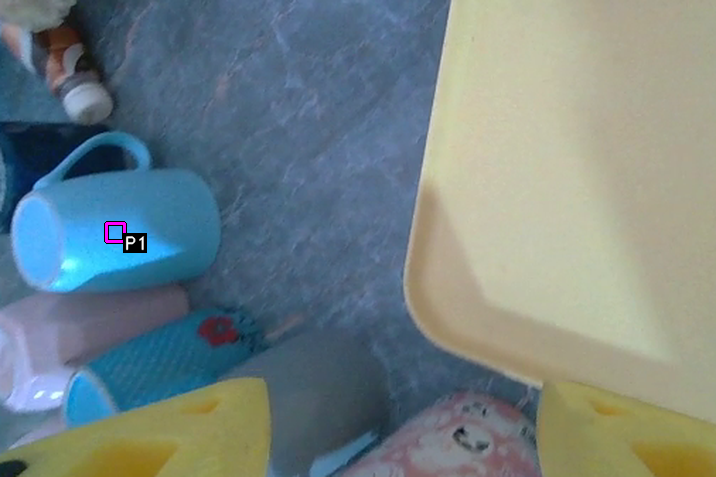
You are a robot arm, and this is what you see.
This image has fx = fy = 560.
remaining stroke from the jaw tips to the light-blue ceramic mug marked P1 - 22 centimeters
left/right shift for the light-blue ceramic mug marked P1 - left 17 centimeters
